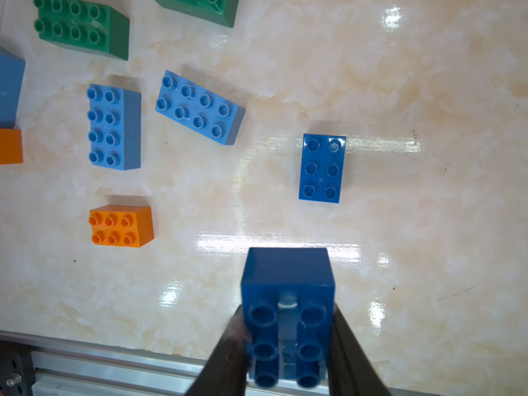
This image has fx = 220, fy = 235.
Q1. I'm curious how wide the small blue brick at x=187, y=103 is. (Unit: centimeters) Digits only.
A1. 3

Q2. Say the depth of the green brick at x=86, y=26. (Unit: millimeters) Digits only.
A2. 177

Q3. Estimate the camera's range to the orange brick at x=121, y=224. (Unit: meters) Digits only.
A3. 0.20

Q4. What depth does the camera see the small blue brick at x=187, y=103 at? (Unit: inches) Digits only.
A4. 7

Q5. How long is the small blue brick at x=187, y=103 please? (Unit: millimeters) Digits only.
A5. 68

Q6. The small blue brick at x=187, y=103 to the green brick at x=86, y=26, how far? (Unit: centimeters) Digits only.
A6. 10

